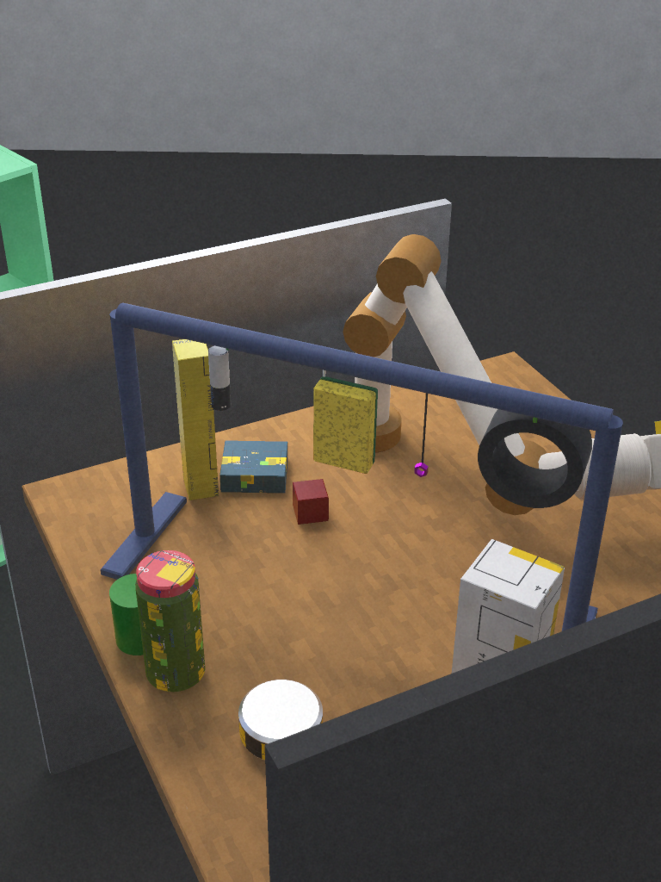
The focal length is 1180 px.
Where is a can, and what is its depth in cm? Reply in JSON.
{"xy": [276, 713], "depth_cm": 118.3}
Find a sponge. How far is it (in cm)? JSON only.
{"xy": [344, 424], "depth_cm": 120.4}
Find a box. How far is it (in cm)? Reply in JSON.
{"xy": [254, 467], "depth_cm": 152.5}
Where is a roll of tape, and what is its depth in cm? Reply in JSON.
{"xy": [526, 478], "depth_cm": 121.6}
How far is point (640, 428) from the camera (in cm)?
309.7
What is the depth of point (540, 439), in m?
1.627
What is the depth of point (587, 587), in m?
1.219
